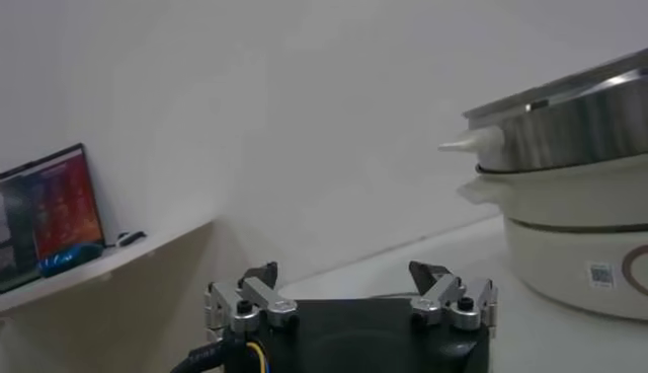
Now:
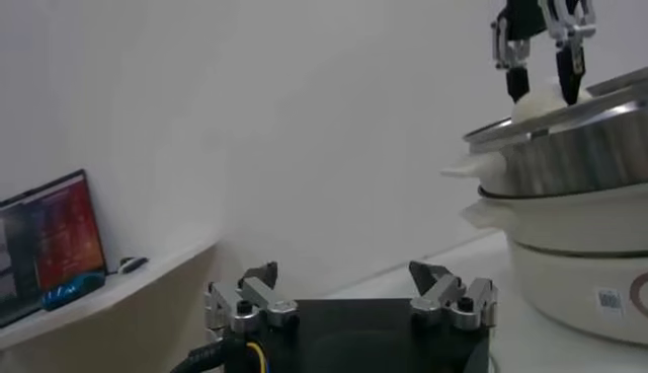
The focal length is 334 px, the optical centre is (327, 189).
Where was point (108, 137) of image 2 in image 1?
[107, 111]
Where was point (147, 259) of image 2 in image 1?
[144, 234]
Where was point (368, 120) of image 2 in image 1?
[368, 99]
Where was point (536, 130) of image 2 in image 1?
[535, 101]
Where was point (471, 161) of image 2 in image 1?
[469, 135]
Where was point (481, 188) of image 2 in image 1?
[479, 165]
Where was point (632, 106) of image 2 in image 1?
[634, 75]
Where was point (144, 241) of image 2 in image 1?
[142, 217]
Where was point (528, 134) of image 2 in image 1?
[527, 106]
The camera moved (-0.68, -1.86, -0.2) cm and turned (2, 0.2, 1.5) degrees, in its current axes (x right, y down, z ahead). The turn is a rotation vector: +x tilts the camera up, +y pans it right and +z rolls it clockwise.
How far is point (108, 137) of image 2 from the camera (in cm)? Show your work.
In image 1: (107, 111)
Lens distortion: small
Without the rotation = (107, 111) rotated by (-2, -0.2, -1.5) degrees = (105, 129)
Shift in y = 129 − 137 = -8 px, too small to triangulate
Depth by eye ≈ 72.9 cm
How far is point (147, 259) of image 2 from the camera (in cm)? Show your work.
In image 1: (144, 234)
Lens distortion: small
Without the rotation = (144, 234) rotated by (-2, -0.2, -1.5) degrees = (143, 251)
Shift in y = 251 − 259 = -8 px, too small to triangulate
Depth by eye ≈ 67.8 cm
